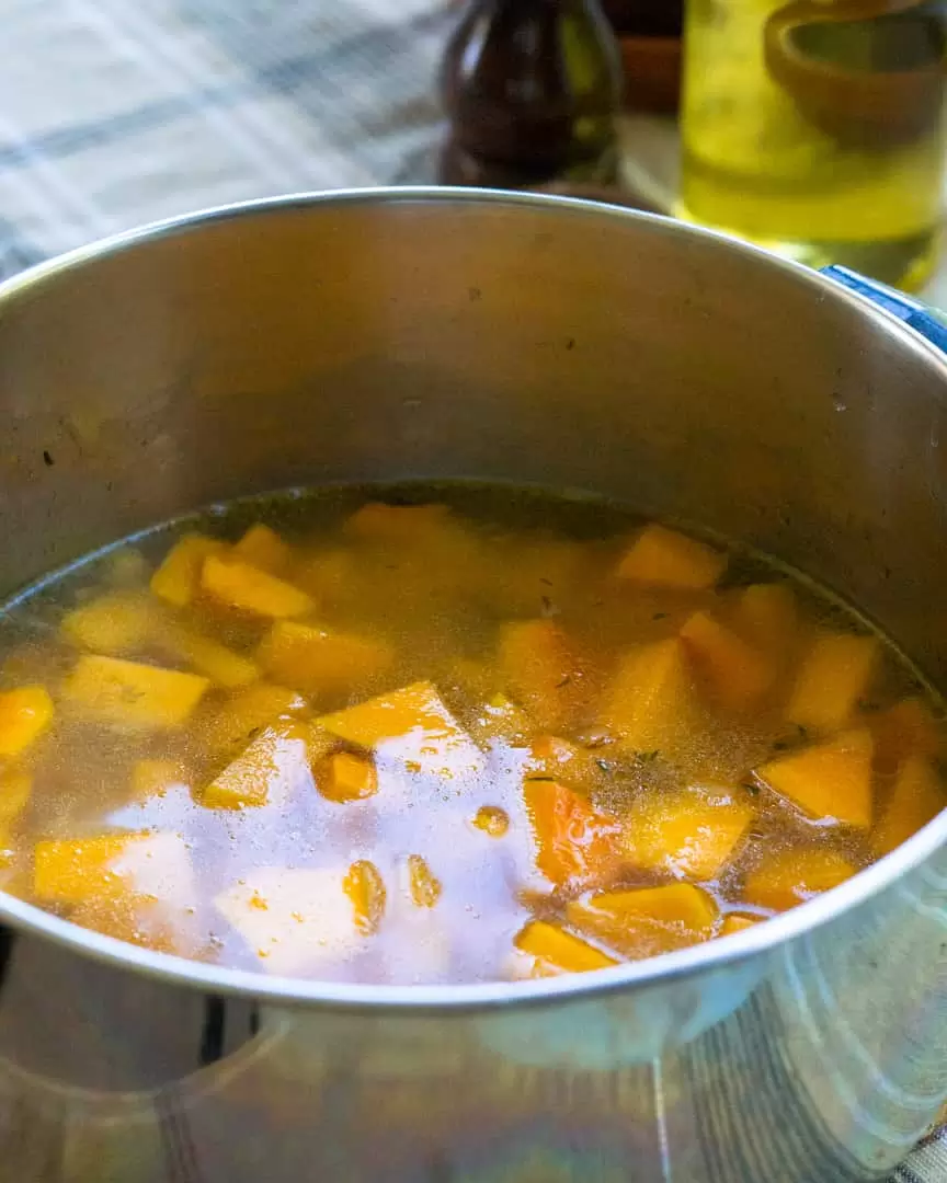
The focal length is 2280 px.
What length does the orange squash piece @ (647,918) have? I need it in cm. My estimate is 2.9 cm.
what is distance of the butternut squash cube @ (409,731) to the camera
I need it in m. It's about 0.492 m away.
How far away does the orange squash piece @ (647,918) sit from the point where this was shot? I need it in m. It's roughly 0.437 m from the lens.
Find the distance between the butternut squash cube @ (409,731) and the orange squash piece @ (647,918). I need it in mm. About 80 mm.
